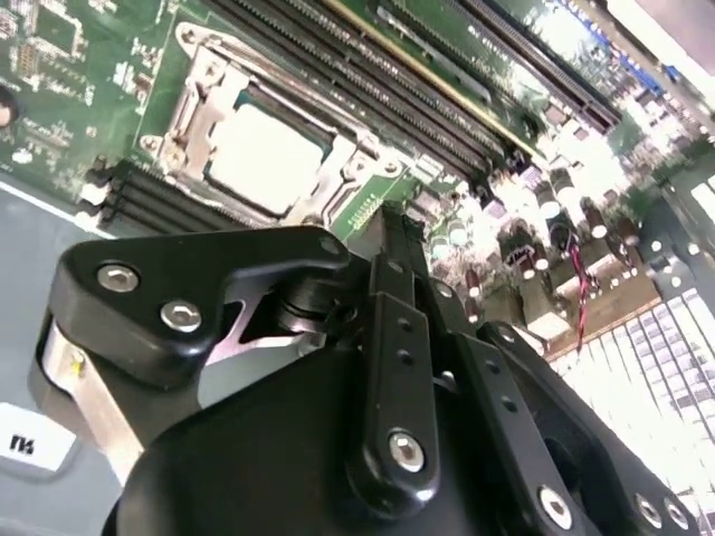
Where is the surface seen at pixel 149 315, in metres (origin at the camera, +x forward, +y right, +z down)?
(0.070, -0.033, 0.008)

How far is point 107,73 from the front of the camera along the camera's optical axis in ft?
0.59

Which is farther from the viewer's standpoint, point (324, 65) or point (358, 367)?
point (324, 65)

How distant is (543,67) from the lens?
0.15 m

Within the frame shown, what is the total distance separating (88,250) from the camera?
2.95 inches

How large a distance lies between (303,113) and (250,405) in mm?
138

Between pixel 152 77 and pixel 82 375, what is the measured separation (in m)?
0.15

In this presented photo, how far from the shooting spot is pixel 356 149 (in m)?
0.19

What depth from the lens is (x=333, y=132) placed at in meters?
0.18

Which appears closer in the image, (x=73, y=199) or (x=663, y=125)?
(x=663, y=125)

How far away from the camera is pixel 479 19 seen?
0.466ft

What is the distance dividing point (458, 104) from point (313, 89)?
5.6cm

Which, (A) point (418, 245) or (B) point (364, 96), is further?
(B) point (364, 96)

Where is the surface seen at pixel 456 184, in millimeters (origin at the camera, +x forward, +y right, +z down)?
(196, 45, -36)

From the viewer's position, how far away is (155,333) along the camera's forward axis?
6.7cm

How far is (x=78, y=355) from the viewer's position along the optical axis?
0.234ft

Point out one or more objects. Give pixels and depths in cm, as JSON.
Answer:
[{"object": "cpu", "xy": [266, 158], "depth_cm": 18.8}]
